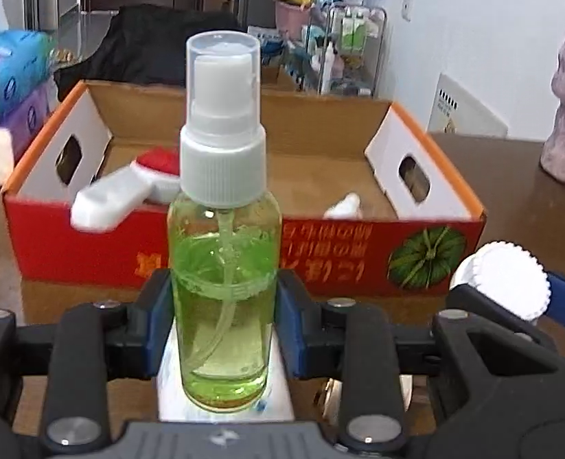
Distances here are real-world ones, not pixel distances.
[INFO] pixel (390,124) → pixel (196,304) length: 41.7 cm
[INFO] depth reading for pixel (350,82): 201.4 cm
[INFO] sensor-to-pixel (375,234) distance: 33.0 cm
